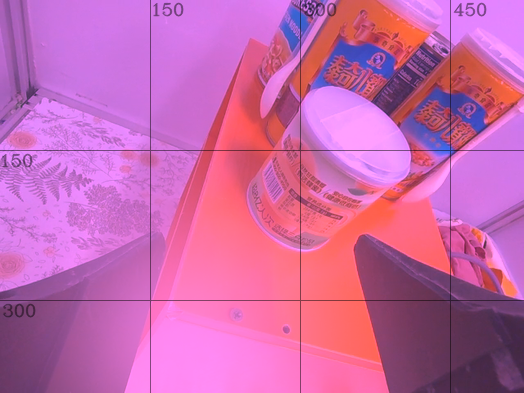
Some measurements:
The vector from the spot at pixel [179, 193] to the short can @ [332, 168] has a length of 514 mm.
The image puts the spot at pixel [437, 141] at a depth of 257 mm.
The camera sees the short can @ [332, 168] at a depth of 168 mm.
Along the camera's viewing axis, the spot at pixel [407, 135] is 268 mm out.
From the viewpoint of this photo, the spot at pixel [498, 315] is 56 mm away.
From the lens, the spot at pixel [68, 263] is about 476 mm away.
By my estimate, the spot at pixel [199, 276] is 181 mm from the camera.
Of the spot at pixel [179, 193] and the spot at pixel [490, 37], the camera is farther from the spot at pixel [179, 193].
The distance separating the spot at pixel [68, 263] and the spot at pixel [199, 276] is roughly 395 mm.
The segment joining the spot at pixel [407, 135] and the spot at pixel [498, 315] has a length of 239 mm.
